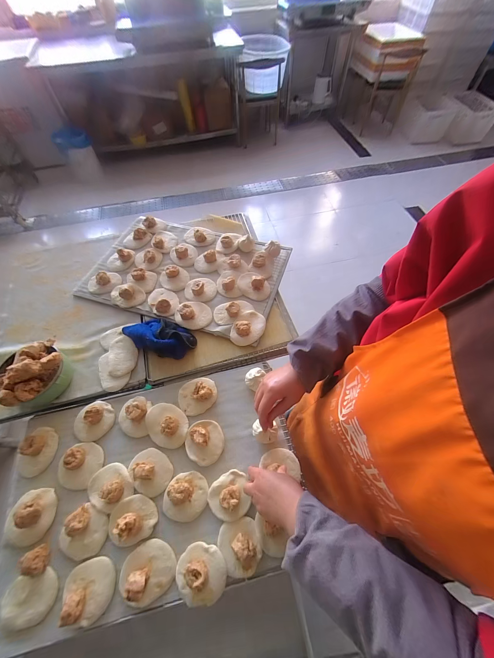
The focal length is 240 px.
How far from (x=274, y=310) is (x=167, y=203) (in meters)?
2.190

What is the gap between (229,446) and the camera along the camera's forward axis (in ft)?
1.779

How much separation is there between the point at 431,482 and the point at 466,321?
137mm

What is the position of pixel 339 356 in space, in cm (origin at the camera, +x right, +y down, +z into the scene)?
(15.8, 4.7, 41.4)

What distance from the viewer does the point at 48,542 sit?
0.460 metres

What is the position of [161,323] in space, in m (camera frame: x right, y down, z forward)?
(-0.228, -0.016, 0.640)

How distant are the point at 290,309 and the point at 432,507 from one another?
1.875 metres

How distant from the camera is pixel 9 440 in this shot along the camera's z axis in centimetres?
121.0

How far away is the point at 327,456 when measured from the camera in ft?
1.419

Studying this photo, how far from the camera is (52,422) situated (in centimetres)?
57.7

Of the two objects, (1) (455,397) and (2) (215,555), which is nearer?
(1) (455,397)

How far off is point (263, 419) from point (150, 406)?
0.307 metres

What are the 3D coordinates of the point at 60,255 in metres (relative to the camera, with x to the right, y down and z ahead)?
(-0.652, -0.257, 0.844)

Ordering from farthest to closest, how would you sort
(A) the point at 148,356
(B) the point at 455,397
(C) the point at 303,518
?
(A) the point at 148,356 > (C) the point at 303,518 > (B) the point at 455,397

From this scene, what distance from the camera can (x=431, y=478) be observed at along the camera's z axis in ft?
0.664

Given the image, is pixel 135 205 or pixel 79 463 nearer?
pixel 79 463

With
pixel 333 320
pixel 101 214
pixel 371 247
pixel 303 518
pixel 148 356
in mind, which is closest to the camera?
pixel 303 518

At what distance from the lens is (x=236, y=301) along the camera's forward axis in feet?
2.340

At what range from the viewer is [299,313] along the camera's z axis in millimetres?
2052

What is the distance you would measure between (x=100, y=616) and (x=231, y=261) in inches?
32.08

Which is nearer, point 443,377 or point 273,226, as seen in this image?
point 443,377

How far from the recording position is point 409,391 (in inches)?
9.01

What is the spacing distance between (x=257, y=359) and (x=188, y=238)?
51.8 cm
